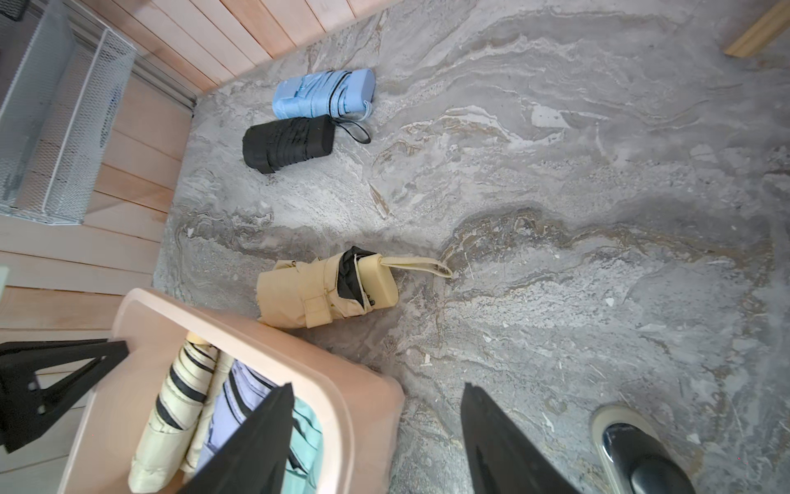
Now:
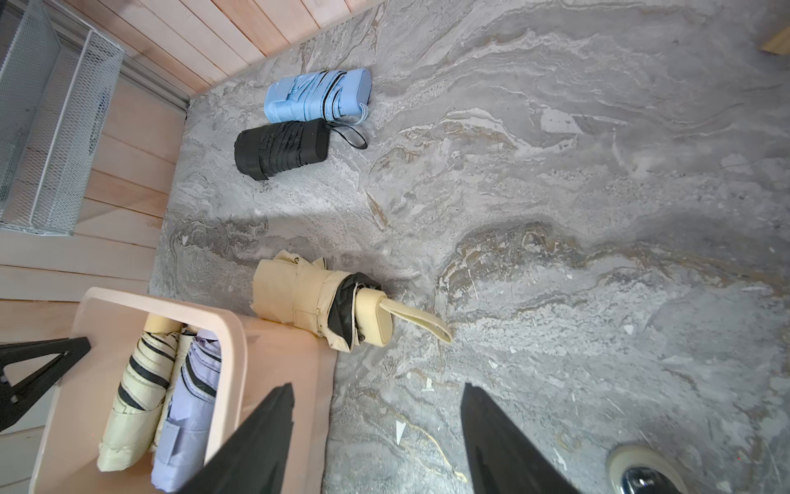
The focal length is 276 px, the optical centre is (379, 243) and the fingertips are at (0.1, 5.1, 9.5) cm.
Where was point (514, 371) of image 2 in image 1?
[506, 344]
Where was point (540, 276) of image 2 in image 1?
[530, 256]
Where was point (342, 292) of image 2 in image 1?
[344, 265]
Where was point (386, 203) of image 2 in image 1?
[388, 193]
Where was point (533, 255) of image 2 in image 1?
[524, 238]
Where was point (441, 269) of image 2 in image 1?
[439, 253]
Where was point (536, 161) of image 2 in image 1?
[527, 152]
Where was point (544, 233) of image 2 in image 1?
[534, 218]
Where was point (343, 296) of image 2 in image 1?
[346, 268]
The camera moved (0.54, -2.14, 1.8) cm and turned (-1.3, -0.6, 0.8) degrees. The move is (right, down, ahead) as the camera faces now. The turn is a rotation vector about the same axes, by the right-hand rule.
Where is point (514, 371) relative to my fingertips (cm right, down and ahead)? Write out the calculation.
Match in image 1: (506, 344)
Lens distortion: small
Without the rotation = (506, 344) rotated by (1.3, 0.6, -0.8) degrees = (510, 336)
Parallax in y = 336 - 371 = -35 px
Pixels from centre = 336 - 243 = 93 px
Depth = (focal length · move down - pixels from centre · move ahead) / parallax = (276 · (-2.14) - 93 · 1.8) / (-35) = (-590.64 - 167.4) / (-35) = -758.04 / (-35) = 21.7 cm
Right of the camera ≈ 10.7 cm
Down from the camera ≈ 9.4 cm
From the fingertips = (right, down, depth) - fingertips = (10.7, 9.4, 21.7) - (0.1, 5.1, 9.5) = (10.6, 4.3, 12.2) cm
If I closed now, would that point be between the fingertips? no
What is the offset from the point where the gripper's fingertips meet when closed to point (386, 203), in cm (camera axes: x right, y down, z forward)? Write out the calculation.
Match in image 1: (388, 193)
Lens distortion: small, but non-square pixels can throw off triangulation
Estimated depth ≈ 31.4 cm
Right of the camera ≈ 0.8 cm
Down from the camera ≈ -4.2 cm
From the fingertips = (right, down, depth) - fingertips = (0.8, -4.2, 31.4) - (0.1, 5.1, 9.5) = (0.7, -9.3, 21.9) cm
If I closed now, would that point be between the fingertips? no
